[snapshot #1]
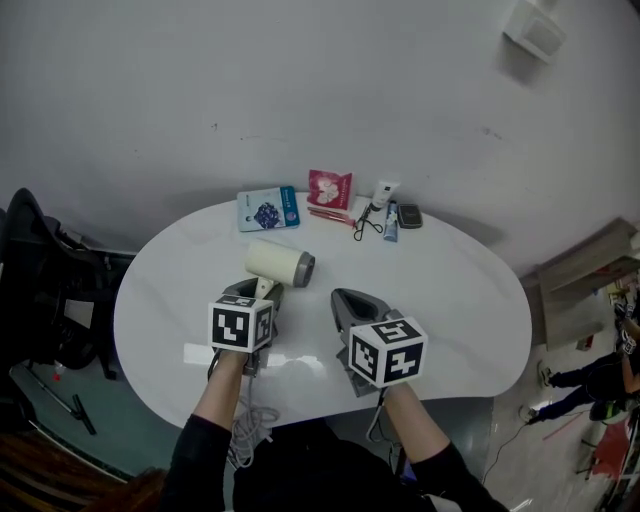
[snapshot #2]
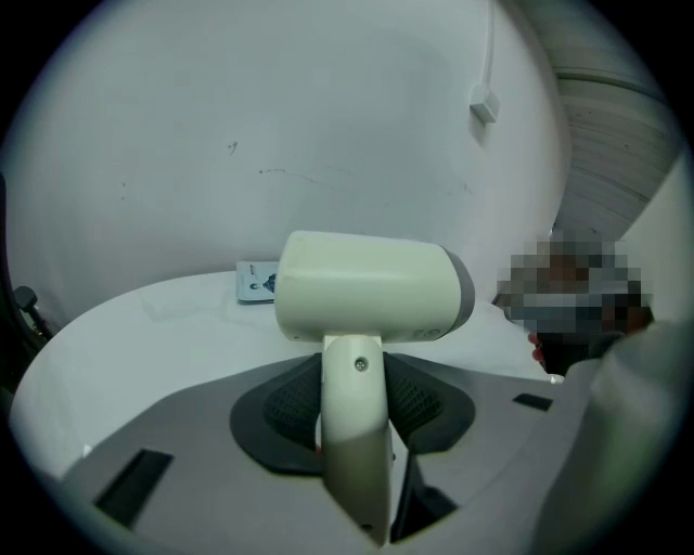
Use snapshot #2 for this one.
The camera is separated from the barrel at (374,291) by 3 in.
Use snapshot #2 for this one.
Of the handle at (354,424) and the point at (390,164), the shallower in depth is the handle at (354,424).
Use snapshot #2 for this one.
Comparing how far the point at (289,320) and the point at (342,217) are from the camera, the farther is the point at (342,217).
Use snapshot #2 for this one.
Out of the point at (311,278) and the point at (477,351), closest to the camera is the point at (311,278).
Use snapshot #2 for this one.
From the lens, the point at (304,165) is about 10 in away.
